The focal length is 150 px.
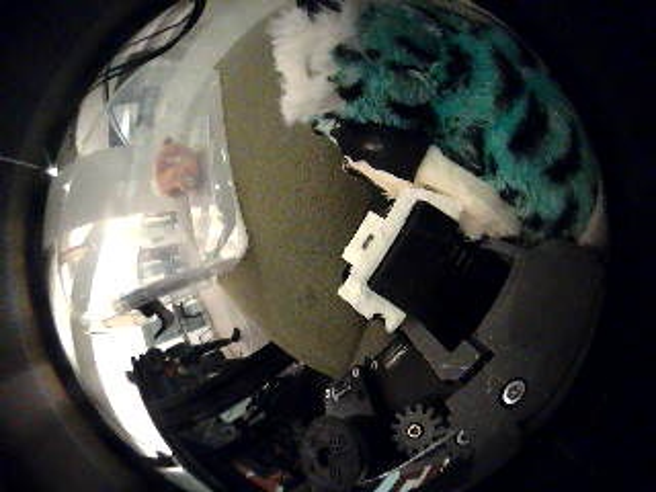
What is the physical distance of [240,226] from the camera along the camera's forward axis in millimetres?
135

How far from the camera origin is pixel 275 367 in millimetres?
221

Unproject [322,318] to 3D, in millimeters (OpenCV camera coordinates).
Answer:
(-2, 65, 121)

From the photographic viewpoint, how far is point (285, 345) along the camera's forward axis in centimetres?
17.4

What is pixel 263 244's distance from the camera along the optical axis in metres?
0.14

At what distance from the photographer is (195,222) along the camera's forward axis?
10.1 centimetres

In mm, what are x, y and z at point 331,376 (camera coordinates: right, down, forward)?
(7, 161, 147)

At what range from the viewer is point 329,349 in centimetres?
13.0

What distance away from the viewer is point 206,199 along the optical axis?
4.40 inches

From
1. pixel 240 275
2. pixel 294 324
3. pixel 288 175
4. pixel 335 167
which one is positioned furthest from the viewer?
pixel 240 275

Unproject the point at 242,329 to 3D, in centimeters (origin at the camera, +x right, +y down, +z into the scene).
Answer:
(-98.5, 104.2, 155.1)

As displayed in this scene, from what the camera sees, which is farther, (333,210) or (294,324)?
(294,324)

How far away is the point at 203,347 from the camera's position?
1303 mm

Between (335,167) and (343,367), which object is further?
(343,367)

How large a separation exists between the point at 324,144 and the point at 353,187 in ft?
0.12

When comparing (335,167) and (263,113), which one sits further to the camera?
(263,113)

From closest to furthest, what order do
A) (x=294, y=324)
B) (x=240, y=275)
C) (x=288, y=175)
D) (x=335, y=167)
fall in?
(x=335, y=167), (x=288, y=175), (x=294, y=324), (x=240, y=275)

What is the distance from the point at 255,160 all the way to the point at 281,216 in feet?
0.21

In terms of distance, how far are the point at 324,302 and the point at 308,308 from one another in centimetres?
2.1

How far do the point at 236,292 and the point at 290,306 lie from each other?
0.13 metres

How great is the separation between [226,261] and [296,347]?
0.13 m

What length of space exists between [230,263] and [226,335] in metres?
3.35

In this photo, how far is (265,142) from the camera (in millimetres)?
119
